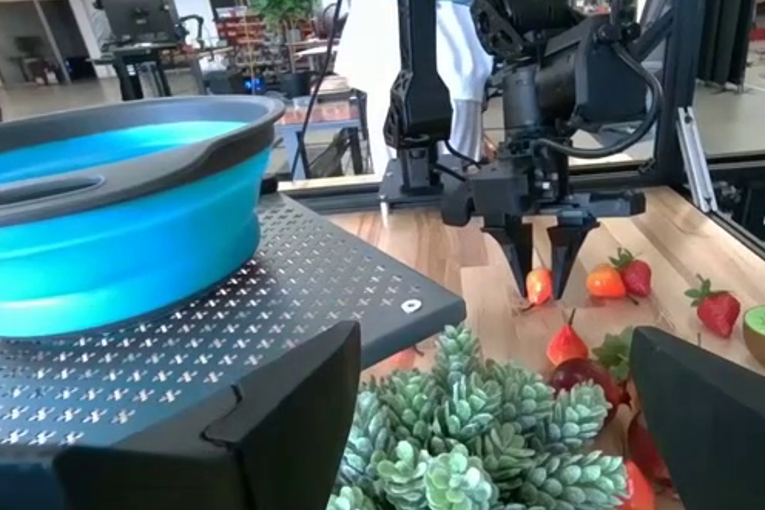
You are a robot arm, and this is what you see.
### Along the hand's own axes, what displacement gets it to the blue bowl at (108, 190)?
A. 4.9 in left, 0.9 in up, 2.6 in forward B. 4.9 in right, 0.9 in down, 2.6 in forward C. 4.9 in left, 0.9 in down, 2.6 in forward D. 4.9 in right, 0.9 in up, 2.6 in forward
A. 4.9 in left, 0.9 in up, 2.6 in forward

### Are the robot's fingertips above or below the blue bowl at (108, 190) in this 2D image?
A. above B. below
B. below

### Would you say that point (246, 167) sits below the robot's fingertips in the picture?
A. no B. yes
A. no

